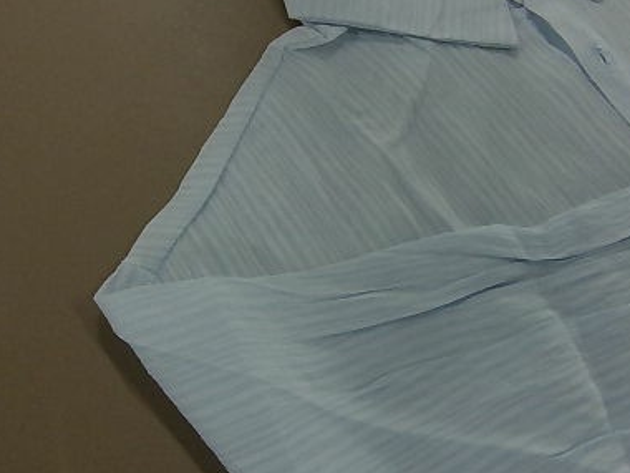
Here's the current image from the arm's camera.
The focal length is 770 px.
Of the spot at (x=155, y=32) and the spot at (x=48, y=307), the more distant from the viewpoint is the spot at (x=155, y=32).
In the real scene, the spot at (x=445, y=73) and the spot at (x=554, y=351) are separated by 15 cm, point to point.
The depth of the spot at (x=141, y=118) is 38 cm.
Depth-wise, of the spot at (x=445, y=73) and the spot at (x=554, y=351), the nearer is the spot at (x=554, y=351).
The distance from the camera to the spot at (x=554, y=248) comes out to 36 cm.
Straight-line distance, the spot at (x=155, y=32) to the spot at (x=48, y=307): 15 cm.
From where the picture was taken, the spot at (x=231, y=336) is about 33 cm away.
